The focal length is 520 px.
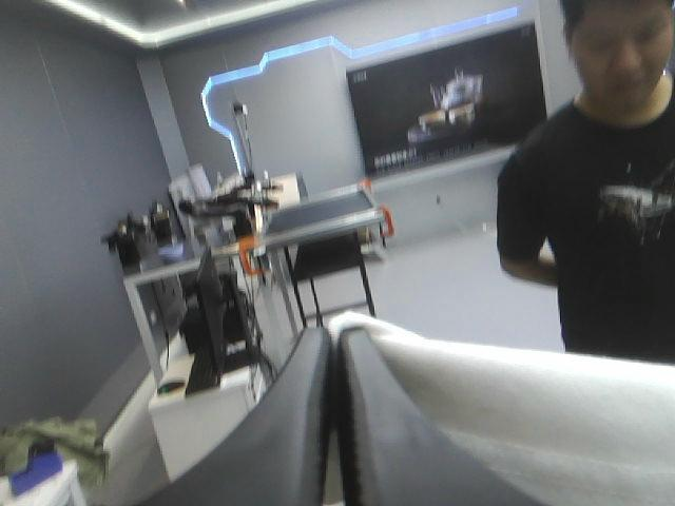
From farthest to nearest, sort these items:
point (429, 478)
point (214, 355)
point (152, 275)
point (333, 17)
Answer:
point (333, 17) → point (152, 275) → point (214, 355) → point (429, 478)

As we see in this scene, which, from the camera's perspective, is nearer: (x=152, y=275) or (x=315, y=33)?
(x=152, y=275)

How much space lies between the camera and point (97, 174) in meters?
4.054

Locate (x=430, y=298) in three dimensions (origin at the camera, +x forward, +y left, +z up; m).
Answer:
(4.017, -0.752, -0.555)

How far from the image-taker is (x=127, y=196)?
14.630ft

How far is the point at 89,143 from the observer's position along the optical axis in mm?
4039

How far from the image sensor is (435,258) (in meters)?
4.932

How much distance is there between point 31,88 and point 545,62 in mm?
4428

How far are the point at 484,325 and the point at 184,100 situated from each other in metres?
3.955

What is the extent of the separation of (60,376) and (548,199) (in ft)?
9.816

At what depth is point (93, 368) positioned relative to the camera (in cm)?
336.3

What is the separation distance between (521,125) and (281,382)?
5599mm

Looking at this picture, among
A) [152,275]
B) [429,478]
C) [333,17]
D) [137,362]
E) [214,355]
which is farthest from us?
[333,17]

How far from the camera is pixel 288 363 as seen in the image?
0.319 ft

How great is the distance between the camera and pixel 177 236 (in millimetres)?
3361

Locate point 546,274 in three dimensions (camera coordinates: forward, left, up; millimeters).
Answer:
(1114, -453, -101)

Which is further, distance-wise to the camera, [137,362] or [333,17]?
[333,17]

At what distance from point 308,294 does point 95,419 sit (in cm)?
156.6

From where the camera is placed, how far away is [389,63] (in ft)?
17.266

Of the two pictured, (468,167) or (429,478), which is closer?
(429,478)

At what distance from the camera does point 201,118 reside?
5.647m

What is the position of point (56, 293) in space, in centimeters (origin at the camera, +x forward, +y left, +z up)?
(316.4, 166.2, -40.1)

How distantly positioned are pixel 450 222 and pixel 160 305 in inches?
131.51
